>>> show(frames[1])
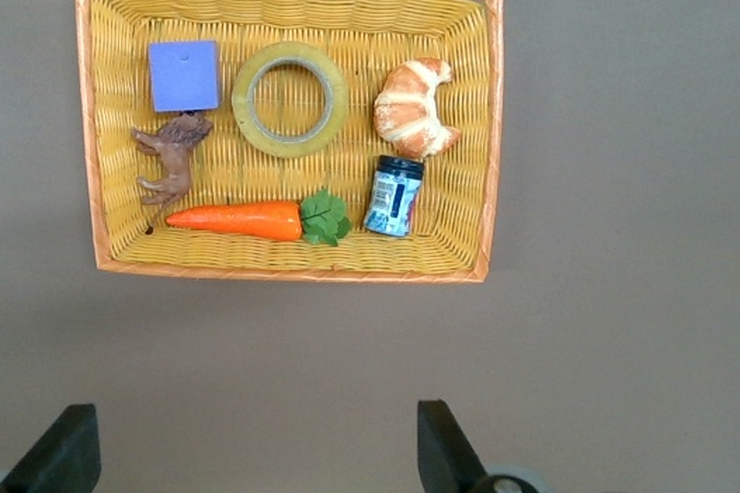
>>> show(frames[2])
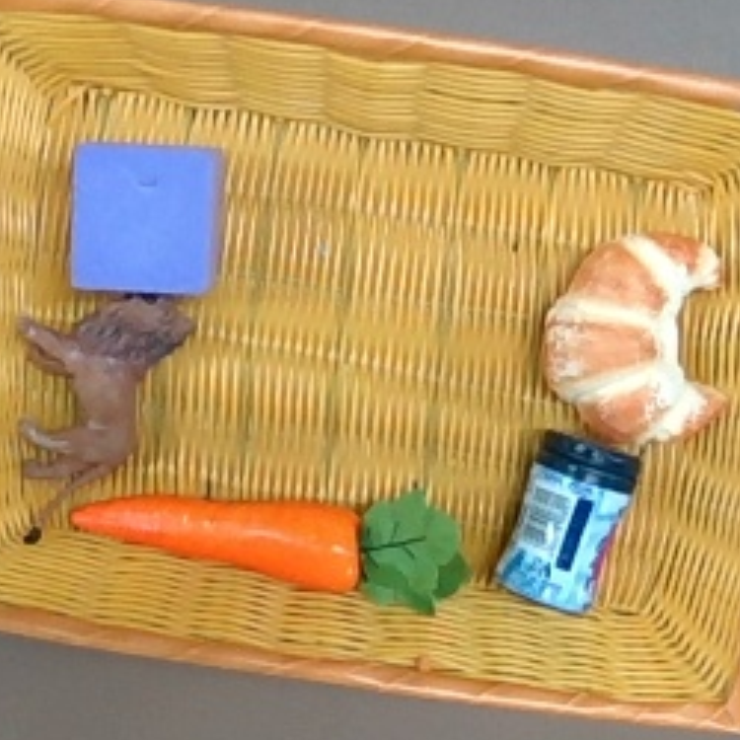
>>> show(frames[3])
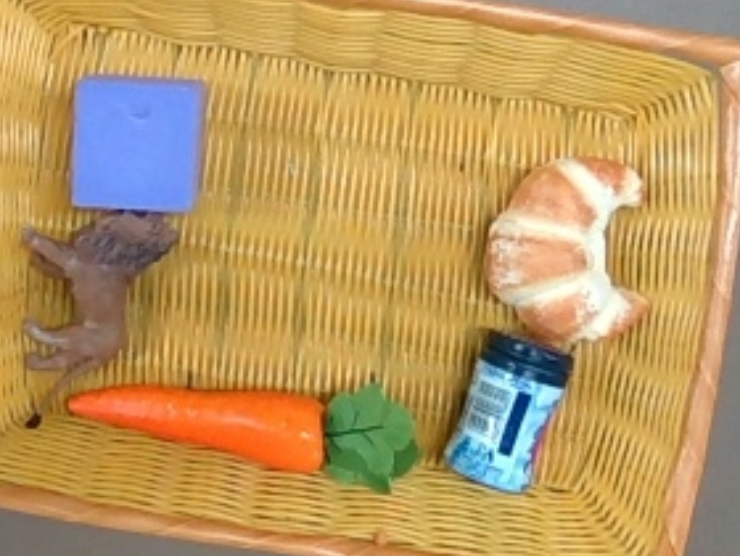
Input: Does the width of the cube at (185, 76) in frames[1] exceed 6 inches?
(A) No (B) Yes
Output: A
